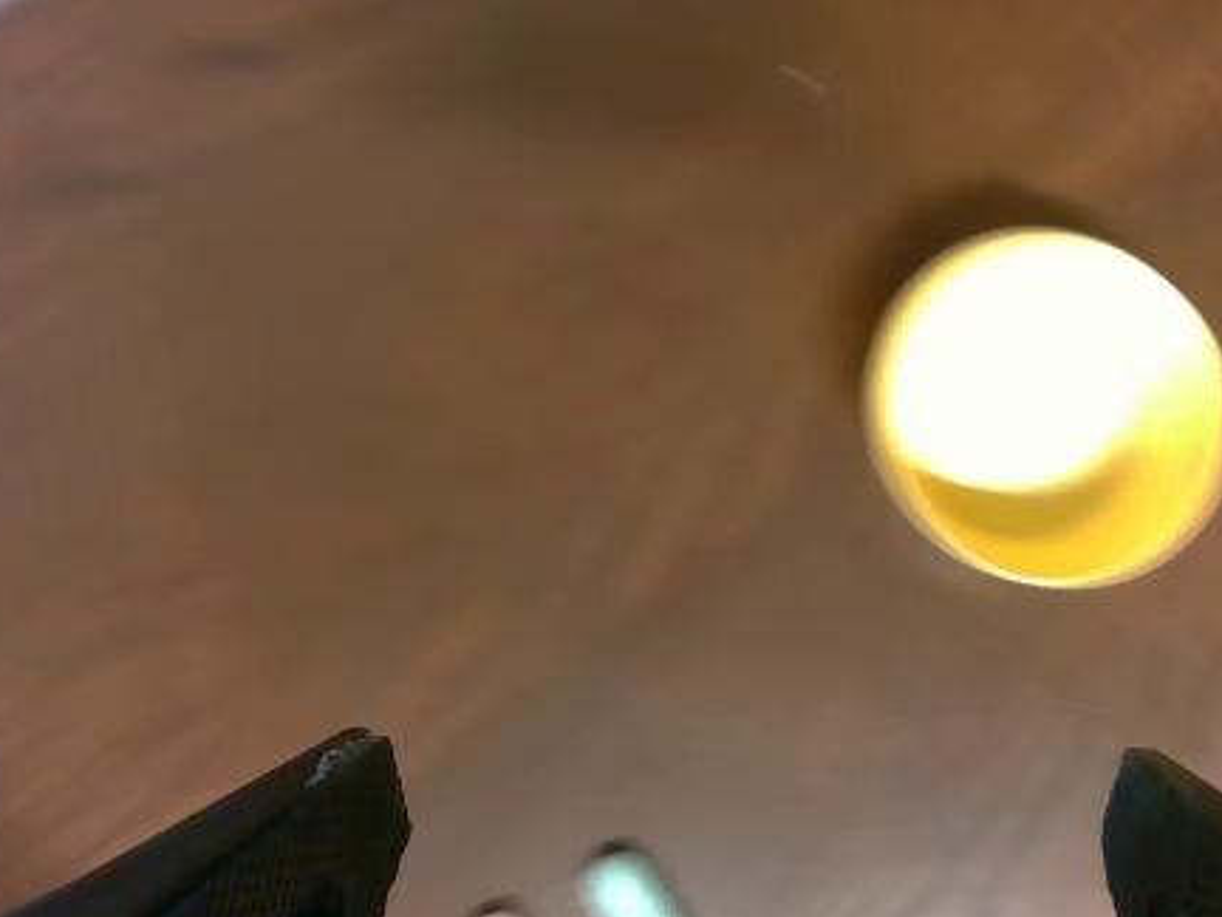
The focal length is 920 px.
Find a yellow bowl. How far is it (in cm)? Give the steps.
Location: (1048, 383)
Opposite edges: (883, 326), (1219, 494)
Span in the image = √((1219 − 883)² + (494 − 326)²) = 376 px
Physical span ≈ 13.5 cm
Distance = focal length × physical span / span in the image = 920 × 13.5 / 376 = 33.0 cm
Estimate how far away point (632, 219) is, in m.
0.360
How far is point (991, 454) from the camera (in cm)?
35.4
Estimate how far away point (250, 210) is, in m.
0.358
